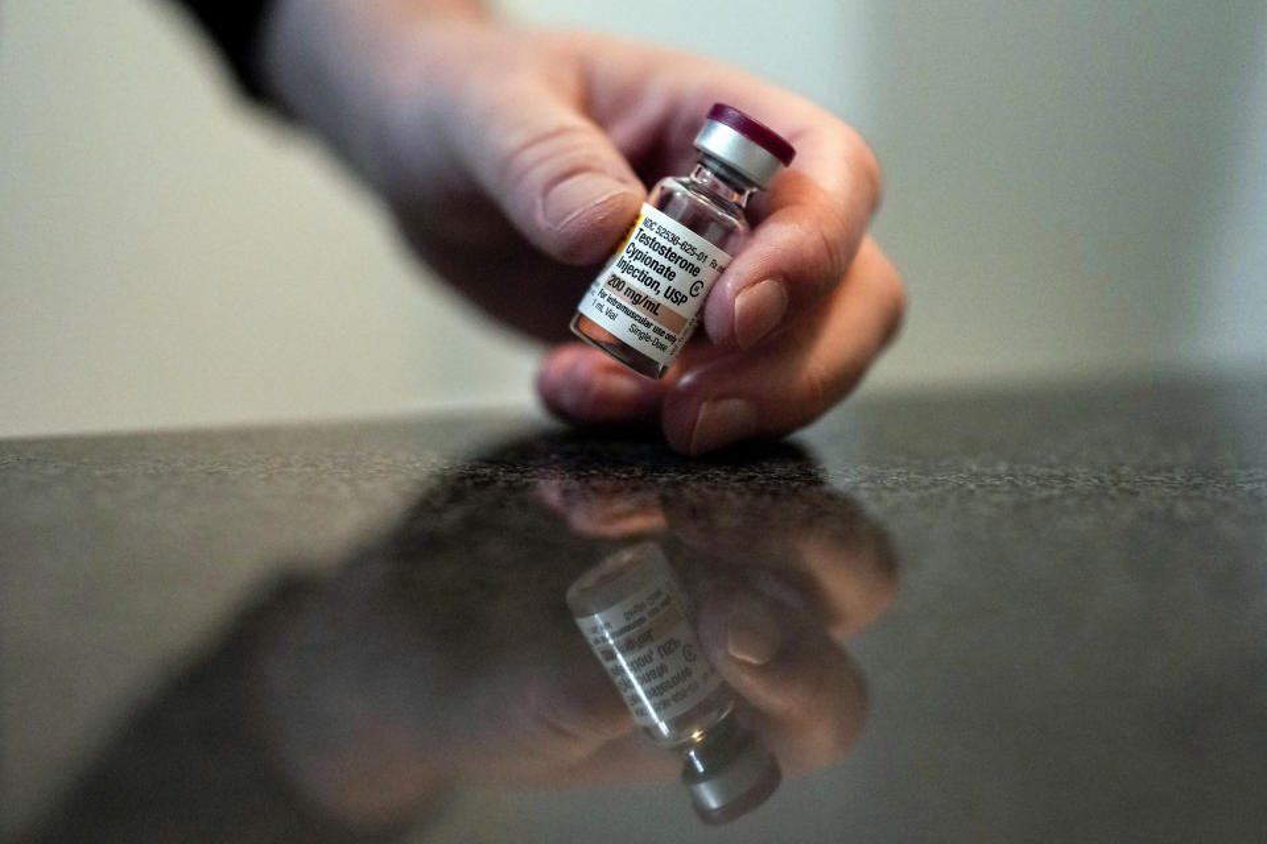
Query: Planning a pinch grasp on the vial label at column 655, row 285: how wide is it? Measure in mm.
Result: 19
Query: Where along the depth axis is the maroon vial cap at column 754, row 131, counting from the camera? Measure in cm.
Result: 21
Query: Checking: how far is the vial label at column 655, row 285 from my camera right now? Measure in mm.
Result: 216
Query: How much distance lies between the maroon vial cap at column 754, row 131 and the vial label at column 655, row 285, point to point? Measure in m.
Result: 0.03
